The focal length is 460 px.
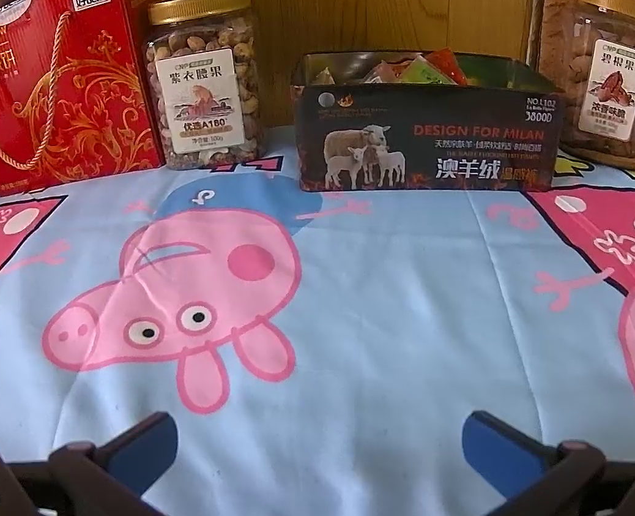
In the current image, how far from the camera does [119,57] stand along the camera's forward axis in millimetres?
329

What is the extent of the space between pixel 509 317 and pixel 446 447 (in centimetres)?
8.7

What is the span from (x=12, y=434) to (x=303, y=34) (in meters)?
0.441

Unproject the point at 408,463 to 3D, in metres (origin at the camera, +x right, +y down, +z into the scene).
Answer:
(0.038, 0.086, 0.174)

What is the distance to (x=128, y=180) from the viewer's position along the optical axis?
383 mm

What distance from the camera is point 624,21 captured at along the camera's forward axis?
12.04 inches

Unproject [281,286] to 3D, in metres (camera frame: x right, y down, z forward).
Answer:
(-0.020, 0.016, 0.259)

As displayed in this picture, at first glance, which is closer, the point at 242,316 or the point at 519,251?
the point at 242,316

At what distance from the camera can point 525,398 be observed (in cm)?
19.2

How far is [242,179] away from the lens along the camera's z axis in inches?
14.18

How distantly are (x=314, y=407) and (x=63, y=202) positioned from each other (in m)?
0.310

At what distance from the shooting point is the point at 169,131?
36.8cm

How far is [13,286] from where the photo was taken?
280mm

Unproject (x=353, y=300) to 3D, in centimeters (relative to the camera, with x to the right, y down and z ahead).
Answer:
(2.0, 2.3, 24.8)

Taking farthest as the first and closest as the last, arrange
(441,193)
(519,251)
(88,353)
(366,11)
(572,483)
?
(366,11) > (441,193) > (519,251) > (88,353) > (572,483)

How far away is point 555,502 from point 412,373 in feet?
0.480

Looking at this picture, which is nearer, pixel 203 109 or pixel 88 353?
pixel 88 353

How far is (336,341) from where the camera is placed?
0.744ft

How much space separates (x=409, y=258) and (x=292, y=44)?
0.997ft

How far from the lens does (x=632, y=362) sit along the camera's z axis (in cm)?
19.9

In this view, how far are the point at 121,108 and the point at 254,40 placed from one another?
0.128 m

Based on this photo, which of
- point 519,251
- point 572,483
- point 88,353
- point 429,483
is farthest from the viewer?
point 519,251

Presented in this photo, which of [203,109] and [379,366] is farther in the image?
[203,109]
